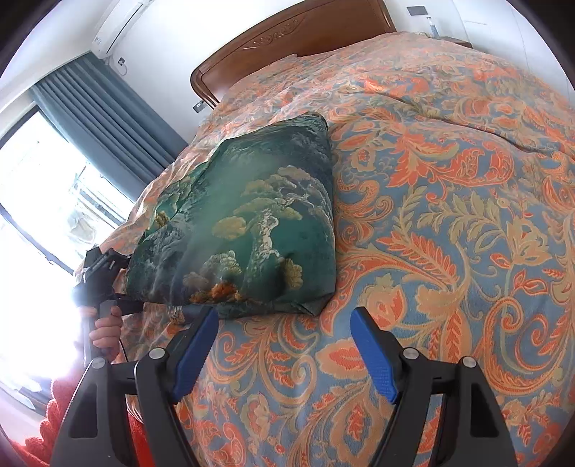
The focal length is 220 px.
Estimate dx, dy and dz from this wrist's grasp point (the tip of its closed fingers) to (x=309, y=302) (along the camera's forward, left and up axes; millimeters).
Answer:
(60, -21, -13)

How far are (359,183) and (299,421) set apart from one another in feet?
0.819

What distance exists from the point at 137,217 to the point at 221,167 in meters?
0.639

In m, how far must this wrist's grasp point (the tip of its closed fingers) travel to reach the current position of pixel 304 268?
0.060

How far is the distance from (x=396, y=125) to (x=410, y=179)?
13.0 centimetres

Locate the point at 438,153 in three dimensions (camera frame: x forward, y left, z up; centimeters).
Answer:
(18.8, -17.6, 10.6)

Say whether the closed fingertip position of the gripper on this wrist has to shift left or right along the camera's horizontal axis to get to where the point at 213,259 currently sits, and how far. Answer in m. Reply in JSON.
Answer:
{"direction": "left", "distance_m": 0.067}

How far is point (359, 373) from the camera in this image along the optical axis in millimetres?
129

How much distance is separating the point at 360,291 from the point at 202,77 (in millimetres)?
2094

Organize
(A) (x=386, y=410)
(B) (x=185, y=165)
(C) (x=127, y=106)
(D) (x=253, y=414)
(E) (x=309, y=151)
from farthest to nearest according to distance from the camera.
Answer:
(C) (x=127, y=106)
(B) (x=185, y=165)
(E) (x=309, y=151)
(D) (x=253, y=414)
(A) (x=386, y=410)

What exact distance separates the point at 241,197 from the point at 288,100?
0.686m

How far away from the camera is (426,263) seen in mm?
148

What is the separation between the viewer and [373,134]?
0.281 m

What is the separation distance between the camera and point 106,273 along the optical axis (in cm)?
24.6

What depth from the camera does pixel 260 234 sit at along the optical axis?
192 millimetres

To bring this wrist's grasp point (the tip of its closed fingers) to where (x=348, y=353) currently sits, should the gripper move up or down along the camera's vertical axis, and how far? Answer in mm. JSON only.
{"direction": "down", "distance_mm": 43}

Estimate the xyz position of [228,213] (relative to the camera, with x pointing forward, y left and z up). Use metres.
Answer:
(0.219, 0.057, 0.034)

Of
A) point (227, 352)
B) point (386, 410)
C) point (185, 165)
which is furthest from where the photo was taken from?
point (185, 165)

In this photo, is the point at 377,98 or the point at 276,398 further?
the point at 377,98

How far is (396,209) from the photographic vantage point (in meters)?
0.195

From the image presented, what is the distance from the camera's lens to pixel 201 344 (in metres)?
0.088

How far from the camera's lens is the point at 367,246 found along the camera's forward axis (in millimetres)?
195

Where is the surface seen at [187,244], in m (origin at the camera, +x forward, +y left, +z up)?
(0.222, 0.104, 0.002)

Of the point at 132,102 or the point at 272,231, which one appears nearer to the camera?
the point at 272,231

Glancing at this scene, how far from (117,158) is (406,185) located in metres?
2.268

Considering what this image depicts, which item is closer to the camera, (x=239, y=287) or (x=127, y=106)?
(x=239, y=287)

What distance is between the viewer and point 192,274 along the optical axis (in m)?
0.209
